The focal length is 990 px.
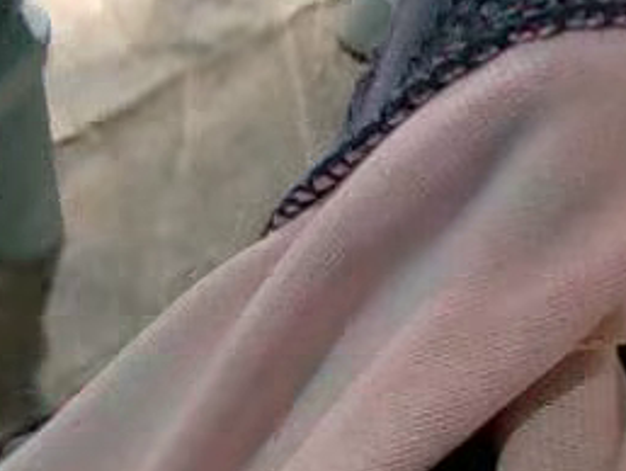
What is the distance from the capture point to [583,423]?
6.2 cm

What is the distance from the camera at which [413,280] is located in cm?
6.8

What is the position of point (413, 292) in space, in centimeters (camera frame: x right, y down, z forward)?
(0.7, 0.4, 6.7)

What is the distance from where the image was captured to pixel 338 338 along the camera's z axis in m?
0.072

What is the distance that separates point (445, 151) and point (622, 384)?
20 mm

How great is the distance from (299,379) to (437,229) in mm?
16

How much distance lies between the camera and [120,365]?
0.294ft

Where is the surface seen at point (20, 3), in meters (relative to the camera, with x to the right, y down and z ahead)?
(-0.230, -0.184, 0.809)

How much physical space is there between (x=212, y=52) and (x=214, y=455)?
1164mm

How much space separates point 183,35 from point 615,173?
3.894 feet

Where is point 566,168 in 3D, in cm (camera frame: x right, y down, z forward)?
(1.7, -0.4, 6.4)

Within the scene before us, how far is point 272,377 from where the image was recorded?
7.4 centimetres

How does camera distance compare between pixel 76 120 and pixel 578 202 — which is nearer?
pixel 578 202

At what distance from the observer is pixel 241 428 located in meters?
0.076

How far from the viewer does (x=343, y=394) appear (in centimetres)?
6.7

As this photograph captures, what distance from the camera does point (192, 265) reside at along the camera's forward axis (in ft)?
3.361

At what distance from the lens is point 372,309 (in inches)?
2.75

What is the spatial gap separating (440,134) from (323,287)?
0.046 feet

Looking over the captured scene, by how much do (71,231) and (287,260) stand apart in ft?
3.165
